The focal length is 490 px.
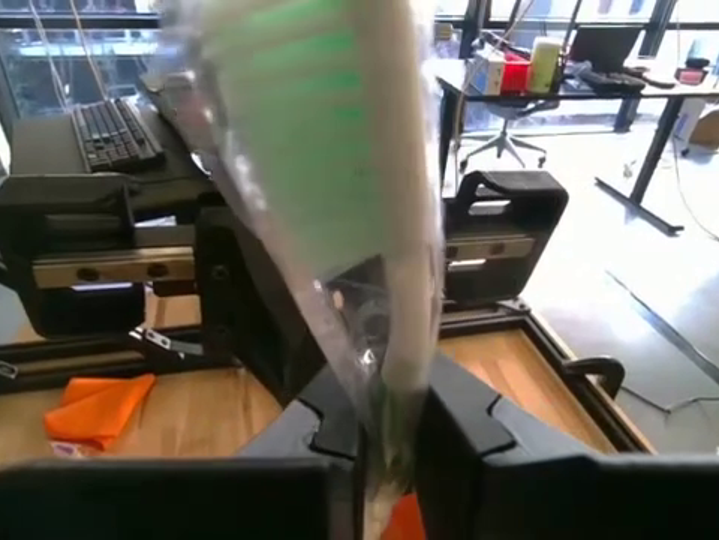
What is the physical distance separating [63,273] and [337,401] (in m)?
0.114

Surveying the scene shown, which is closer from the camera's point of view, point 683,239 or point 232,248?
point 232,248

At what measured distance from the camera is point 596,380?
2.121 ft

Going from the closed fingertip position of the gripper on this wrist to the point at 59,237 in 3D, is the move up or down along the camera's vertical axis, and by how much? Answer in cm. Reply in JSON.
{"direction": "up", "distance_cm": 2.8}

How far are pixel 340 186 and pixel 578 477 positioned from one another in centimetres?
5.5

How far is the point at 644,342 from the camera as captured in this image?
2.056 meters

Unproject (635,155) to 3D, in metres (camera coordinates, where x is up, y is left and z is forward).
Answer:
(0.867, -2.085, 3.718)

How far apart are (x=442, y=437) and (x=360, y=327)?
0.074 feet

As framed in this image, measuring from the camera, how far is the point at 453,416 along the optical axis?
69 millimetres

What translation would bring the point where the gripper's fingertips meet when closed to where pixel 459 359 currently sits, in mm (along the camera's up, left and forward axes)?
(-105, -131, 571)

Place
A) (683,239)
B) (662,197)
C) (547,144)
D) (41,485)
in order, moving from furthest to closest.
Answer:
1. (547,144)
2. (662,197)
3. (683,239)
4. (41,485)

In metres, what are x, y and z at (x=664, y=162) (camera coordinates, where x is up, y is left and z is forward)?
(0.783, -2.224, 3.597)

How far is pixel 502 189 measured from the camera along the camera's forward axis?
0.171 meters

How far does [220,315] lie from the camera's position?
15.4 cm

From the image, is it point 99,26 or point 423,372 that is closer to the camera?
point 423,372

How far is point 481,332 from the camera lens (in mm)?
728

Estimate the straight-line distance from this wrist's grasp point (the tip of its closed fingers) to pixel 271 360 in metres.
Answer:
0.057

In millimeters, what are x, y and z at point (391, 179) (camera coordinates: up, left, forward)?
(15, -5, 78)

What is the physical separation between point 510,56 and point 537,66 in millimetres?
130

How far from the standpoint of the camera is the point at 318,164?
7.9cm

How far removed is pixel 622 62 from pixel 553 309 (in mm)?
1363

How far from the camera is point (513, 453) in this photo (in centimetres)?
5.8

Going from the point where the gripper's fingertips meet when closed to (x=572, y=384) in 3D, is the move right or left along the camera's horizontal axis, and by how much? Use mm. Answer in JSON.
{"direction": "right", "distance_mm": 272}

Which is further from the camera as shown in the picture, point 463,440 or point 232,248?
point 232,248

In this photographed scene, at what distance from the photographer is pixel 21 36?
287.7 cm

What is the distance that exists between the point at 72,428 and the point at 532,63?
224.6 centimetres

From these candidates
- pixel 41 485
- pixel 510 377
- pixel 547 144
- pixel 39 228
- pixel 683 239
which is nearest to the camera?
pixel 41 485
